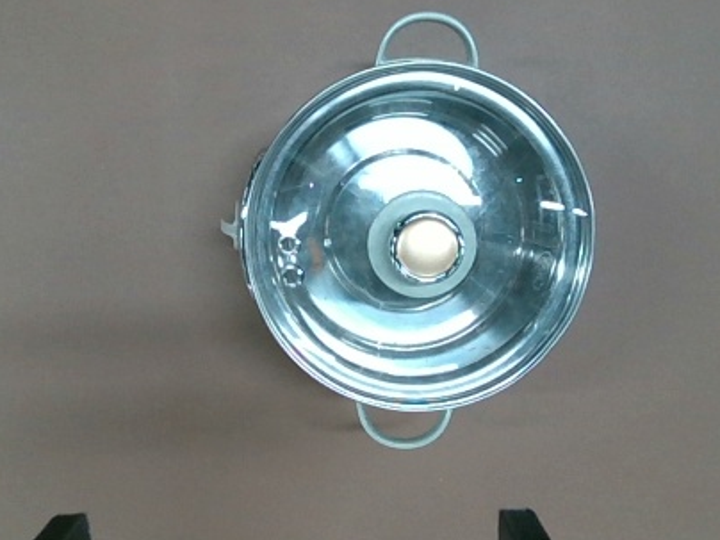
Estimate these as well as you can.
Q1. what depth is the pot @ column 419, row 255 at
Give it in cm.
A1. 43

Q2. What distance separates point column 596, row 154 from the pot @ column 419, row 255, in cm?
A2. 26

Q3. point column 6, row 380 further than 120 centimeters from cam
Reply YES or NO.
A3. NO.

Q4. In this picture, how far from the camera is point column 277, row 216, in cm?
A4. 50

